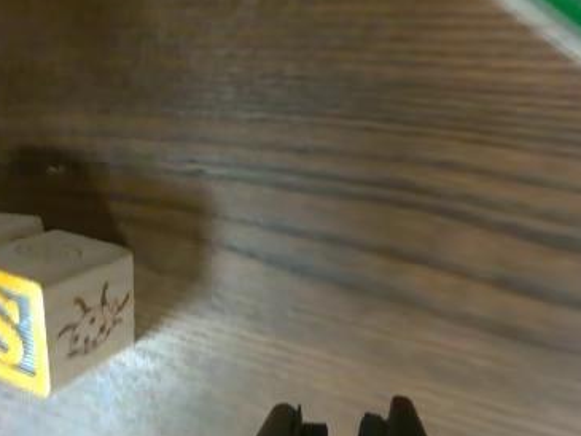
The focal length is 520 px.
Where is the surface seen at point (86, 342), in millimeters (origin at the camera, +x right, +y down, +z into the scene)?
(-52, 32, 133)

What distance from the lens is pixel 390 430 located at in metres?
0.073

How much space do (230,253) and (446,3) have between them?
74 millimetres

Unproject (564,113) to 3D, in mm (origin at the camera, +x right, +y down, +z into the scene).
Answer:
(50, -19, 93)

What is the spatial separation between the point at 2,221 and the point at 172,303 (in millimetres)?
57

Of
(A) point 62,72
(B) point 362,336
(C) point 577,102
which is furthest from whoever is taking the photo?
(A) point 62,72

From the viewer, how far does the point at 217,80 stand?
0.121m

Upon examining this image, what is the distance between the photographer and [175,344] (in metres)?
0.145

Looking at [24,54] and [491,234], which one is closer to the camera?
[491,234]

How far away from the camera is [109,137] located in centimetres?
13.9

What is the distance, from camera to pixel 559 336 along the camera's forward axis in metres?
0.100

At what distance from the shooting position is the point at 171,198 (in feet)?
0.440

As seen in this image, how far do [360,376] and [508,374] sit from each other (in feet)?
0.110

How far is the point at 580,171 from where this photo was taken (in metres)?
0.093

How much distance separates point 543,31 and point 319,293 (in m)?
0.071

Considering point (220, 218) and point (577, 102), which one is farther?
point (220, 218)

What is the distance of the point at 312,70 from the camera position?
111mm

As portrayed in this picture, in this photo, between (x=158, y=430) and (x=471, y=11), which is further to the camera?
(x=158, y=430)

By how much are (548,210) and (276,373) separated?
0.076m

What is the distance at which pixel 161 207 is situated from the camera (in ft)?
0.447

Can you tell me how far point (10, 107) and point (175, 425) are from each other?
0.342 ft

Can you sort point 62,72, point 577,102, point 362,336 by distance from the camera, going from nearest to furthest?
point 577,102 < point 362,336 < point 62,72

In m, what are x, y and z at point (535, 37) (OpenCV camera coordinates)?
(0.044, -0.032, 0.092)
